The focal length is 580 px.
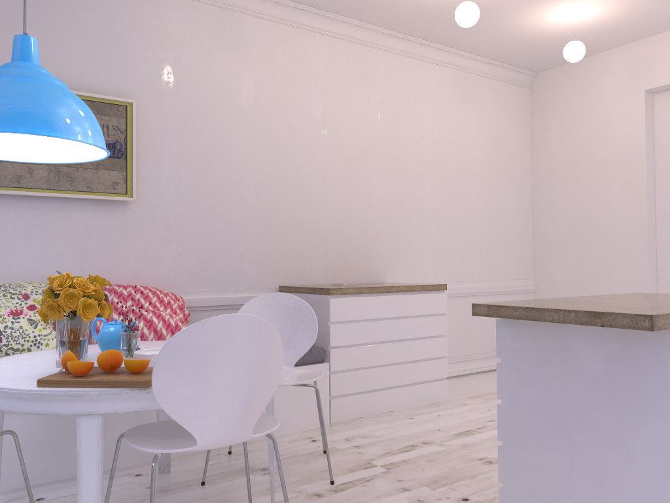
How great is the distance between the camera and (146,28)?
3727 millimetres

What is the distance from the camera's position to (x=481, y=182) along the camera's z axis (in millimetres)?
5518

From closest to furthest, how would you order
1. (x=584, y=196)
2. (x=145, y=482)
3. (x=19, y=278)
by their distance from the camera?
(x=145, y=482)
(x=19, y=278)
(x=584, y=196)

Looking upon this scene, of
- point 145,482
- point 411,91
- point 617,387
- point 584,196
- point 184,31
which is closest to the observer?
point 617,387

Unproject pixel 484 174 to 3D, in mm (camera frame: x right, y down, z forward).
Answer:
(1428, -734, 5542)

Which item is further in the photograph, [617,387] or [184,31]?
[184,31]

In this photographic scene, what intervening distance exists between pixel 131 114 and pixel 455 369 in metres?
3.42

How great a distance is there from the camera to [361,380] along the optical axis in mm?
3773

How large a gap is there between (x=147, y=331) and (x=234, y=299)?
2.93 ft

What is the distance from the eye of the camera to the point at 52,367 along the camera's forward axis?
6.82 ft

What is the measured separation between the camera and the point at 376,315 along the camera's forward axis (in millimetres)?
3858

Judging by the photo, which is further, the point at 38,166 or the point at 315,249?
the point at 315,249

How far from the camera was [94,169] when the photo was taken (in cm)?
347

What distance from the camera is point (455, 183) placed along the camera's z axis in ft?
17.4

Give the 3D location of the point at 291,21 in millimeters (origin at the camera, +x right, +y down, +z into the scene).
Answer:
(-325, -1715, 4338)

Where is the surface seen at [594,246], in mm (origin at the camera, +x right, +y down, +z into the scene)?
(2412, -46, 5395)

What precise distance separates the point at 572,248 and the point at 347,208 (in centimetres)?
242

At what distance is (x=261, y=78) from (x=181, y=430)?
2904mm

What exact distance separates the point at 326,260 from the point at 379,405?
1190mm

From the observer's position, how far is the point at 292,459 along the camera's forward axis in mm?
2959

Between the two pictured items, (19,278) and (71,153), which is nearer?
(71,153)

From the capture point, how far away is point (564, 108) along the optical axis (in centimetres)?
566

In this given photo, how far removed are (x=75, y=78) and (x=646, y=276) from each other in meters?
4.68
